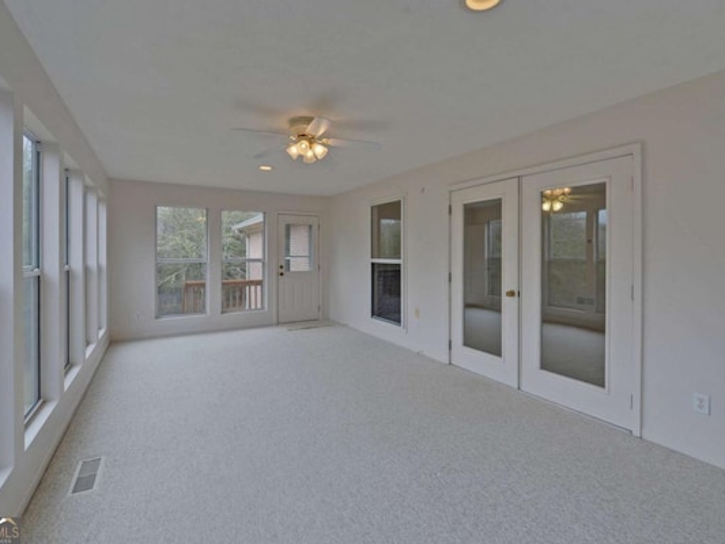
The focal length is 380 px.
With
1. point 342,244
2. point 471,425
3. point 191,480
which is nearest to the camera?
point 191,480

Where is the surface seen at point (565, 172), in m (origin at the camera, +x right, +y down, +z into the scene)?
(1.69, -0.83, 3.09)

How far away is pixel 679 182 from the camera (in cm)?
243

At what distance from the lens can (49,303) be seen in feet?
8.69

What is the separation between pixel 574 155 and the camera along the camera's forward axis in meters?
3.01

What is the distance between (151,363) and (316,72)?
3.77 metres

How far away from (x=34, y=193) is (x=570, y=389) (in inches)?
167

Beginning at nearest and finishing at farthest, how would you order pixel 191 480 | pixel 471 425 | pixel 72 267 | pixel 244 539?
pixel 244 539
pixel 191 480
pixel 471 425
pixel 72 267

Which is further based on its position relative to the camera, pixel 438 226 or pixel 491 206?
pixel 438 226

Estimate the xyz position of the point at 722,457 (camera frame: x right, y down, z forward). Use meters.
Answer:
(2.20, 1.13, 2.24)

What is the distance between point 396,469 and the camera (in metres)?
2.27

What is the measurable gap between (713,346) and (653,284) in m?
0.50

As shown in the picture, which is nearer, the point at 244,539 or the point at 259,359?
the point at 244,539

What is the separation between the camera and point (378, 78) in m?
2.39

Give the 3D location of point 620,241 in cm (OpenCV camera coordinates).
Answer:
(193, -23, 276)

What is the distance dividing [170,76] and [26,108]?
762 mm

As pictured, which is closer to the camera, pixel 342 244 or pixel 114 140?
pixel 114 140

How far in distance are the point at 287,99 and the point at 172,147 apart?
6.20 feet

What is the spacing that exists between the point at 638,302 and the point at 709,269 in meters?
0.46

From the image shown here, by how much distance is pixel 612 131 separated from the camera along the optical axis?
277 cm

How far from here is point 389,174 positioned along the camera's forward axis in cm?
524

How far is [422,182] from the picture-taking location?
4.77 m

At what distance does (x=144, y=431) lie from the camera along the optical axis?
2780 mm
